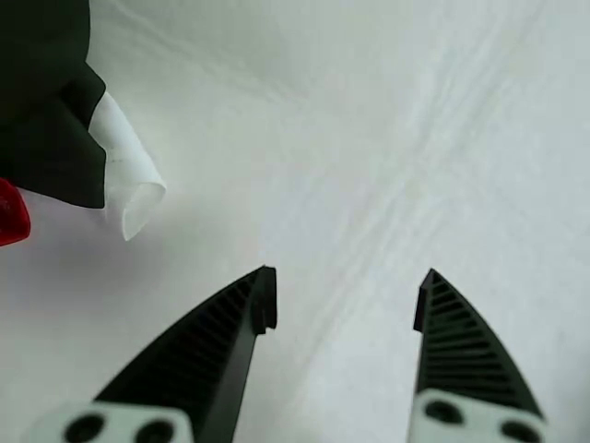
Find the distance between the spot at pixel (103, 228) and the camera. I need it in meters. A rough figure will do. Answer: 0.21 meters
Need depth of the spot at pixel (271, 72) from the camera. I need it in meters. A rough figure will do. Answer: 0.19 meters
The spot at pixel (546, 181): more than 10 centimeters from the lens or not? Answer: yep
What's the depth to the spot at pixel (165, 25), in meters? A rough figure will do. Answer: 0.19 meters
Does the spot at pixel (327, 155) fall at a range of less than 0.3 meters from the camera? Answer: yep
